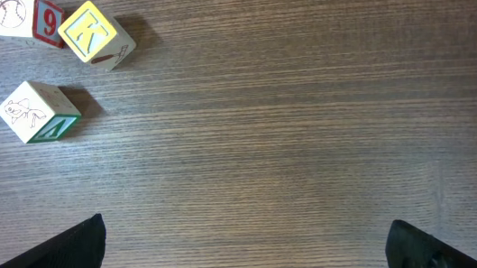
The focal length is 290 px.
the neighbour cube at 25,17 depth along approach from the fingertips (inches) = 5.1
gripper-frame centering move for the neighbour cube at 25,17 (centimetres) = 14.5 to the left / 5.7 up
